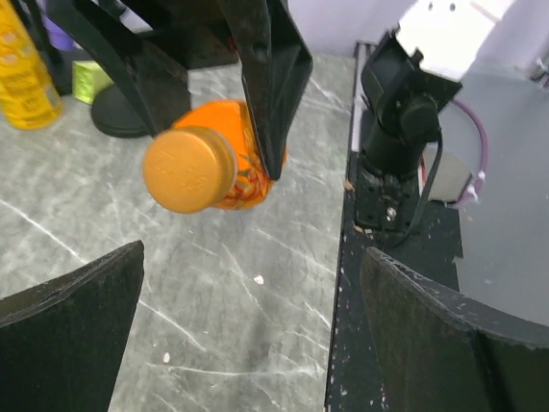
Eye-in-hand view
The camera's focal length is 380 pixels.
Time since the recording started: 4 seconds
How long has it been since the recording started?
It has been 4 seconds since the recording started.
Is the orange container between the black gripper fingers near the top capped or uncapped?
It is capped.
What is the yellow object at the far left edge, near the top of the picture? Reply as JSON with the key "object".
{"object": "bottle"}
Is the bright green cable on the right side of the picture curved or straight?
The cable on the right is purple rather than bright green, and it is curved.
Is pixel (36,243) nearer the camera than the cap located at (187,168) is?
Nope
